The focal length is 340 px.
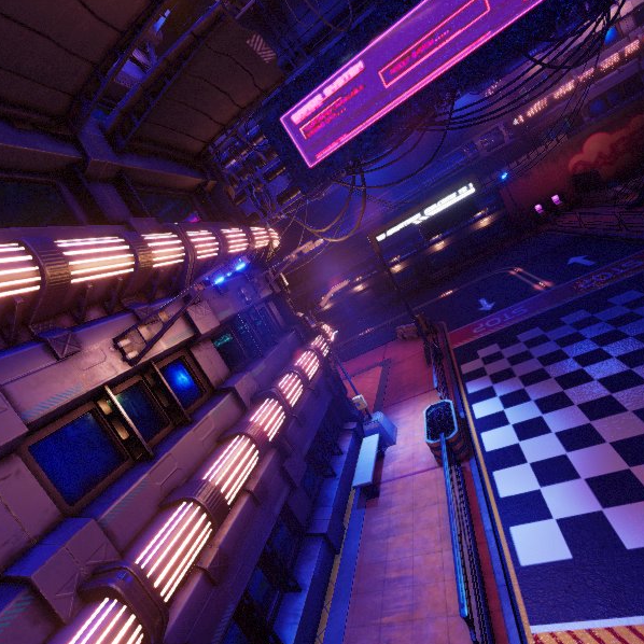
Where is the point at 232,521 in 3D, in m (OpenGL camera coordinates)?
(-1.84, -4.07, -6.95)

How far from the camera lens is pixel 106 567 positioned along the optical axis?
443cm

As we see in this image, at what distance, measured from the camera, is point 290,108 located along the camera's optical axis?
1611 cm

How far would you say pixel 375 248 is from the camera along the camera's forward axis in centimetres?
1706

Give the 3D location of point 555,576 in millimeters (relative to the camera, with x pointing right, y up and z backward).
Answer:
(4332, -4743, -6484)

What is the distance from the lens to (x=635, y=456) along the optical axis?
7.85 meters

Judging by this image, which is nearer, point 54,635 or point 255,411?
point 54,635

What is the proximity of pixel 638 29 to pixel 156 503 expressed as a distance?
154ft

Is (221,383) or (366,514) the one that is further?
(366,514)

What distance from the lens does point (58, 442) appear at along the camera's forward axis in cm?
556

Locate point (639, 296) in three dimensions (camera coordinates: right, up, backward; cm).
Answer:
(1241, 98, -1379)

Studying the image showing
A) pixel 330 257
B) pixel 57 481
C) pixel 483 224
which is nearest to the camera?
pixel 57 481

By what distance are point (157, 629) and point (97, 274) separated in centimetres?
536

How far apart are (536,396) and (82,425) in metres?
12.5

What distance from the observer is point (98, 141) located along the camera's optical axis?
8.24 m

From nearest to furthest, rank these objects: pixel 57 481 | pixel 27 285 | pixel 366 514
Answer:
pixel 27 285, pixel 57 481, pixel 366 514

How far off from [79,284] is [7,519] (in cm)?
349

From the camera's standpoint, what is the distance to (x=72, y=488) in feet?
17.9

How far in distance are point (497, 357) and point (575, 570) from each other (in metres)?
9.78

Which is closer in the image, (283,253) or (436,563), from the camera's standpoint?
(436,563)

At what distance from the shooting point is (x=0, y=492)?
176 inches

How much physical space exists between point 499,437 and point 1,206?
13.5 meters

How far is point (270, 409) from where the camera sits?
8.28 metres
